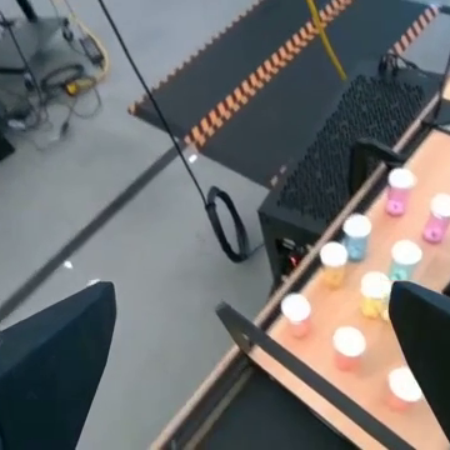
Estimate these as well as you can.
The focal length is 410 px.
If this image were spun half a turn, would the gripper appear right of the white cap seen at <348, 338>?
A. no B. yes
B
Sliding a ruler held flat across the picture from its bottom edge upward, which of the white cap seen at <348, 338> or the pink bottle seen at <400, 176> does the ruler reach first?
A. the pink bottle B. the white cap
B
Going to the pink bottle seen at <400, 176> and then back again, does the gripper move leftward first, in the camera's view?
A. yes B. no
B
